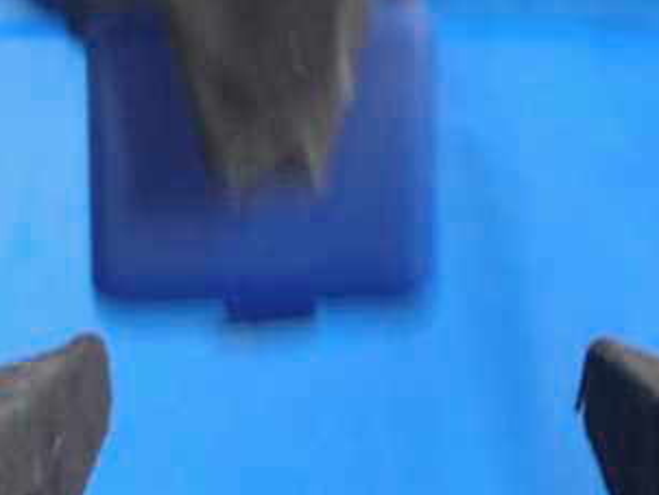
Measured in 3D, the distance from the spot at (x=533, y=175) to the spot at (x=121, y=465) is 209 mm.
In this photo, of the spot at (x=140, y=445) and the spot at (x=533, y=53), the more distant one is the spot at (x=533, y=53).
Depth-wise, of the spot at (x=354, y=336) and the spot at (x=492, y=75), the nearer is the spot at (x=354, y=336).
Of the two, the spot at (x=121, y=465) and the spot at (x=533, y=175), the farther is the spot at (x=533, y=175).
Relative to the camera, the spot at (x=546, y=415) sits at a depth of 483 mm.
